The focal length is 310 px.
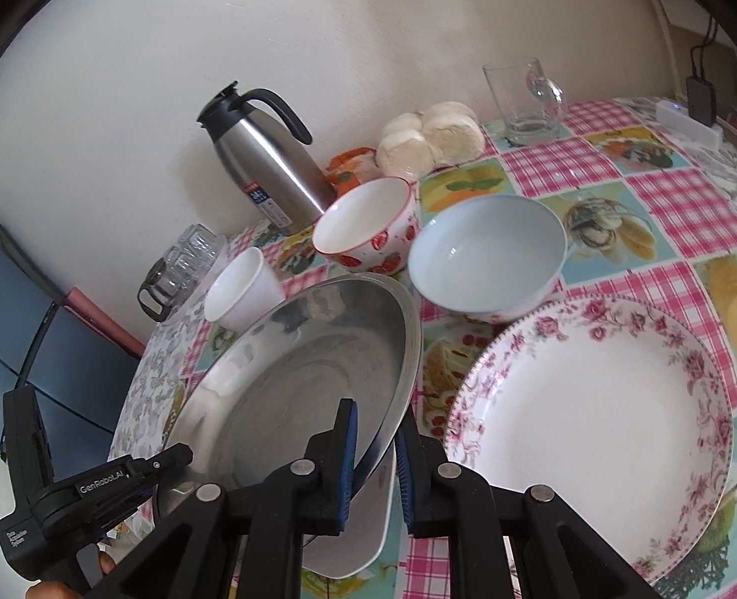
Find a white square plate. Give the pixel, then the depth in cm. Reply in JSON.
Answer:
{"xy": [366, 536], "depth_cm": 13.6}

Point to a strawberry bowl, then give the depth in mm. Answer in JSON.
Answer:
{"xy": [366, 226], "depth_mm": 345}

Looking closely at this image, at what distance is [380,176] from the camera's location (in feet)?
1.427

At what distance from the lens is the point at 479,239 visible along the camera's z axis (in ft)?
0.762

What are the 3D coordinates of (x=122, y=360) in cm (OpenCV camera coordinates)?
(-125.1, 27.0, 116.7)

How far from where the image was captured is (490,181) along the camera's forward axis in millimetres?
321

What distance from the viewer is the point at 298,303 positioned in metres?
0.248

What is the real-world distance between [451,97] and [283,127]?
0.956 feet

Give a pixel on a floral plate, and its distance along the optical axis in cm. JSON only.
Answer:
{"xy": [596, 417], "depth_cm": 13.5}

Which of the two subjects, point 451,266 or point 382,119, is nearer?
point 451,266

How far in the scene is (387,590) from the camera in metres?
0.130

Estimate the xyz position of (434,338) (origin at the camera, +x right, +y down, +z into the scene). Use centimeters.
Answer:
(5.2, 3.1, 23.8)

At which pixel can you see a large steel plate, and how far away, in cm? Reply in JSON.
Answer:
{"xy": [295, 376], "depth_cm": 21.7}

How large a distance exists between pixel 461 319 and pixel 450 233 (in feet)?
0.228

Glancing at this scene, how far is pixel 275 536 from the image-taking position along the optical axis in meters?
0.050

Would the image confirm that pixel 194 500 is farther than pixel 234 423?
No

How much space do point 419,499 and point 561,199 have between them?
0.300 meters

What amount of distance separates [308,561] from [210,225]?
2.608ft

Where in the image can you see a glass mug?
(525,101)

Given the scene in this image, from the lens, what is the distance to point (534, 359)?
174 millimetres

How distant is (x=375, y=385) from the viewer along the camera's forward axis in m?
0.166

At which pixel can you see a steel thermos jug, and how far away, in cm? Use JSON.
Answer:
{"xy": [265, 161], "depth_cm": 42.0}

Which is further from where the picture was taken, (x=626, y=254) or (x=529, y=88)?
(x=529, y=88)
